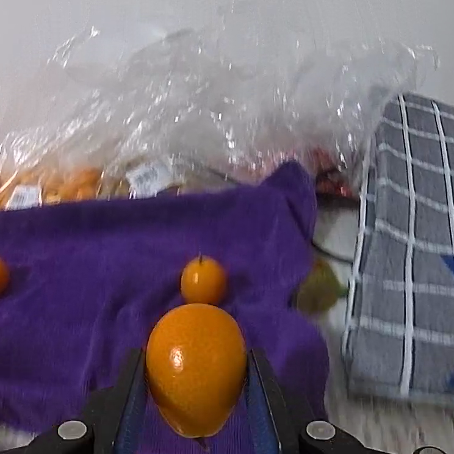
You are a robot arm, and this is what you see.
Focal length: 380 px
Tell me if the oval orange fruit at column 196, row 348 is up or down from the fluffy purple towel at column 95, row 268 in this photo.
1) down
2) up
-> 1
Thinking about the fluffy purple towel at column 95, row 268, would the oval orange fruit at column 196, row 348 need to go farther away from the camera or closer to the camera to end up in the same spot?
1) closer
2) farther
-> 2
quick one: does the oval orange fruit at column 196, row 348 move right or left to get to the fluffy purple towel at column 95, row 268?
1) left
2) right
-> 1
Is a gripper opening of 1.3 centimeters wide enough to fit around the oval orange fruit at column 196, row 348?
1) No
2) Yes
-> 1
